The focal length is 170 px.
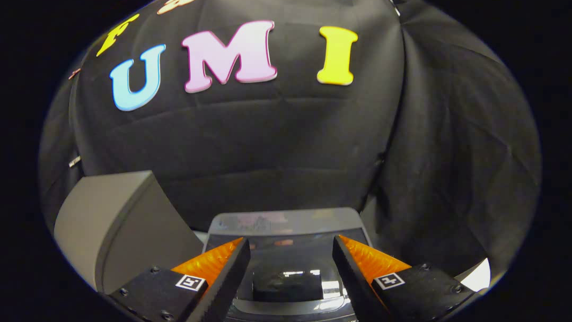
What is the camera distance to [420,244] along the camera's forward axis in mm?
490

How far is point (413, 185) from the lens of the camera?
568 millimetres

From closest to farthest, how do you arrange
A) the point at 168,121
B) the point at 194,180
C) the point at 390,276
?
the point at 390,276, the point at 168,121, the point at 194,180

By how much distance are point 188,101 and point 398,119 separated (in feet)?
2.624

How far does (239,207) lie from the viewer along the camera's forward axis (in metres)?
0.711

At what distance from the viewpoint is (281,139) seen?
57.7 centimetres

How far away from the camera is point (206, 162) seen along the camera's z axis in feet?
1.931

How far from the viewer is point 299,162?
0.631 meters

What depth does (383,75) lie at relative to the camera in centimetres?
45.7

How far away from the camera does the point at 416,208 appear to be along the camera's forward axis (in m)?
0.541

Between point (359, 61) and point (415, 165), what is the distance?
519mm

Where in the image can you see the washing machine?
(288, 304)

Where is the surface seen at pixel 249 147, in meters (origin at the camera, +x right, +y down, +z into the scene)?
(-0.125, -0.053, 0.580)

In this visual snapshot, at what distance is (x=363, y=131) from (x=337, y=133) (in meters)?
0.107

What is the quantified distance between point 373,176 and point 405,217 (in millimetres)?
275

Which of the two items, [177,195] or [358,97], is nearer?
[358,97]

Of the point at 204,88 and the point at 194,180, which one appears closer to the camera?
the point at 204,88

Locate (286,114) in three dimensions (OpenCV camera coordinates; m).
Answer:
(0.001, -0.172, 0.530)
